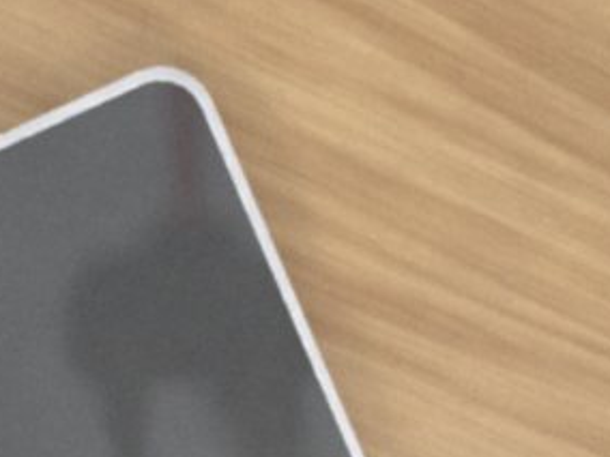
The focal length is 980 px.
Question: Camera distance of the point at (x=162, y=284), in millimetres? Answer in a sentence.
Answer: Relative to the camera, the point at (x=162, y=284) sits at a depth of 185 mm.

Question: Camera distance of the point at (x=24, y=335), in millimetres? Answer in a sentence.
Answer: Relative to the camera, the point at (x=24, y=335) sits at a depth of 184 mm.

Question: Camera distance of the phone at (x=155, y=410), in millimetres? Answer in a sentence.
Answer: Relative to the camera, the phone at (x=155, y=410) sits at a depth of 191 mm.

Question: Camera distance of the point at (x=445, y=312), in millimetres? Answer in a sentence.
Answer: Relative to the camera, the point at (x=445, y=312) sits at a depth of 202 mm.

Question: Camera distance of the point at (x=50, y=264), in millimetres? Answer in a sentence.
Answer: Relative to the camera, the point at (x=50, y=264) sits at a depth of 182 mm.

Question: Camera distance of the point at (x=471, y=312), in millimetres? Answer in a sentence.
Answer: Relative to the camera, the point at (x=471, y=312) sits at a depth of 203 mm.

